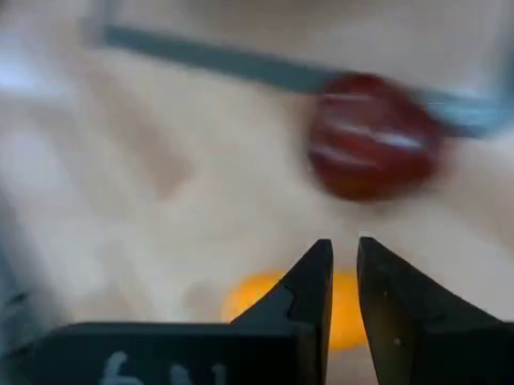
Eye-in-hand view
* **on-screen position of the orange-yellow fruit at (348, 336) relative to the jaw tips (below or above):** below
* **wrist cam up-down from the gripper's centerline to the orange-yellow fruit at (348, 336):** 8.8 centimeters down
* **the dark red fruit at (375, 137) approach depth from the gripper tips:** 8.7 centimeters
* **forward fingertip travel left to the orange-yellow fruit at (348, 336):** 6.0 centimeters
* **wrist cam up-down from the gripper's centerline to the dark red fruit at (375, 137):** 1.9 centimeters up
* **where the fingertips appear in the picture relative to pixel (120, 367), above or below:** above
